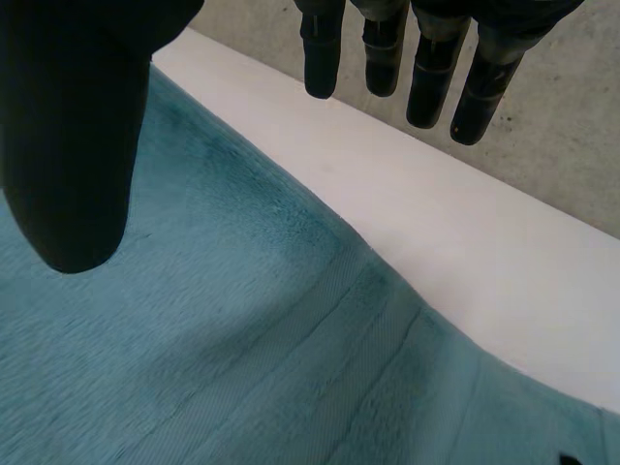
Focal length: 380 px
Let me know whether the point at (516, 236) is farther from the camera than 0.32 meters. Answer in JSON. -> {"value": true}
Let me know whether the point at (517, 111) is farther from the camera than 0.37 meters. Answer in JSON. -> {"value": true}
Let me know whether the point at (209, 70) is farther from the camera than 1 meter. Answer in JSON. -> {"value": false}
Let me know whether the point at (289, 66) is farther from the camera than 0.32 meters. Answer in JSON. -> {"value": true}
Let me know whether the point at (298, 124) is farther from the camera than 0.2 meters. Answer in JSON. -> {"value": true}
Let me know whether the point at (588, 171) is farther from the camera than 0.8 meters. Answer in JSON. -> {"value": false}
